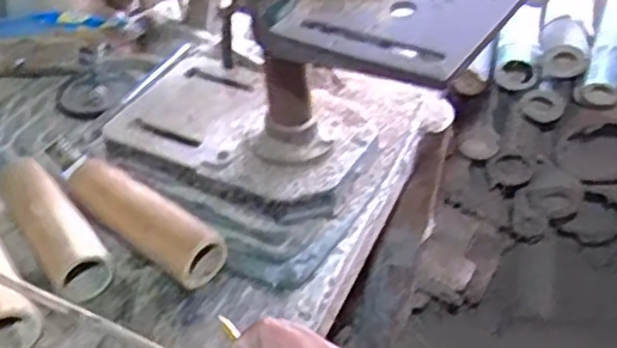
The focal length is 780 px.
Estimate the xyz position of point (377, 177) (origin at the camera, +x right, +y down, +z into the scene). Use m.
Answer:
(0.072, 0.004, 0.830)

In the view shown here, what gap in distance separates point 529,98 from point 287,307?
23.69 inches

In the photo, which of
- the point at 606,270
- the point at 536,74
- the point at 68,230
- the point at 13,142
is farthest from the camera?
the point at 606,270

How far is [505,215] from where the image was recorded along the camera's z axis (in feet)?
4.21

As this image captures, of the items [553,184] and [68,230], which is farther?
[553,184]

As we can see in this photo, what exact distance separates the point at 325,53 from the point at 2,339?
1.214ft

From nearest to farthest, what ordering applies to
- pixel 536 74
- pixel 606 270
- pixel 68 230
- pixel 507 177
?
pixel 68 230 < pixel 536 74 < pixel 507 177 < pixel 606 270

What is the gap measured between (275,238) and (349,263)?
7.6 centimetres

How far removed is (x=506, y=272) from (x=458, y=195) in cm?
19.7

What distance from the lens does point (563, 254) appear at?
138.0 cm

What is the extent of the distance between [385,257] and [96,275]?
0.46 meters

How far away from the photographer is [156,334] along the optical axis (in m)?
0.69

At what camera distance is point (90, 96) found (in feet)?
3.10

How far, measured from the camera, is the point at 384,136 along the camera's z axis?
33.72 inches

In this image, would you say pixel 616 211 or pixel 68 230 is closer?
pixel 68 230

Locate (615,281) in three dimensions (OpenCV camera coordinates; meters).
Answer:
(0.534, 0.187, 1.383)

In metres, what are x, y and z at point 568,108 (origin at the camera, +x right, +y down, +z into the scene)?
(0.372, -0.094, 1.127)

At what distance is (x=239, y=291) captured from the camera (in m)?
0.73

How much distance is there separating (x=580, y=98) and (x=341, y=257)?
524mm

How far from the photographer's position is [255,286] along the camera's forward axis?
2.400ft

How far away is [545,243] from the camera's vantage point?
1370 millimetres

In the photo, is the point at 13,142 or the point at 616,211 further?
the point at 616,211

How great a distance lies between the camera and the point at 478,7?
648mm
